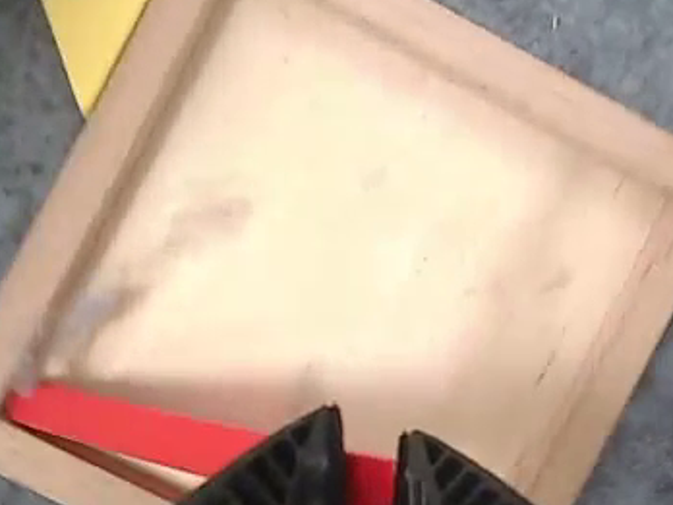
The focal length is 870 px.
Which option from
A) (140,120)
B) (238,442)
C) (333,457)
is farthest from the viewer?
(140,120)

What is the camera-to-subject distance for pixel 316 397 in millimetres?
181

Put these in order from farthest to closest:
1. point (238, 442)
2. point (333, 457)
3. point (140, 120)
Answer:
point (140, 120) → point (238, 442) → point (333, 457)

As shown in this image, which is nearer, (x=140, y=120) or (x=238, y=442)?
(x=238, y=442)

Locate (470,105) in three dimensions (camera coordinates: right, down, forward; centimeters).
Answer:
(2.8, -3.0, 18.0)

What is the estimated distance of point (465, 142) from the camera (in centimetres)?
18.0

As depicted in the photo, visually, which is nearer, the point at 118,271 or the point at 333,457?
the point at 333,457

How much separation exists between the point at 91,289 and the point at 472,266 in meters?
0.077

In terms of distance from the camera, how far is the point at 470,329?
18.1 centimetres

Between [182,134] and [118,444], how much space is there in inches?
2.41

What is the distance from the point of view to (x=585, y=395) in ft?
0.594

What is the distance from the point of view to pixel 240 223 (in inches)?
7.07

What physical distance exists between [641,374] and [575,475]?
0.026 metres

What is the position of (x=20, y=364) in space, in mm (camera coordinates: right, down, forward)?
(-62, 23, 180)

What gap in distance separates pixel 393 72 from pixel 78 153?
64 millimetres

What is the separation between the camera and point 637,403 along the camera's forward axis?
18.1 cm

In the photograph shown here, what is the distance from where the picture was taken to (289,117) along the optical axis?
17.8 centimetres

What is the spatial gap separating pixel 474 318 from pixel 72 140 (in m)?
0.088

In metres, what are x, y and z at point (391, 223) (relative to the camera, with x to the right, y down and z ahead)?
(0.011, -0.006, 0.180)

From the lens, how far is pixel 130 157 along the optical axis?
0.585 ft

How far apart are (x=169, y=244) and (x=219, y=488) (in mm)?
81

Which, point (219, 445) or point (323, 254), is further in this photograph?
point (323, 254)

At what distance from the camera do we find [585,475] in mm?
181
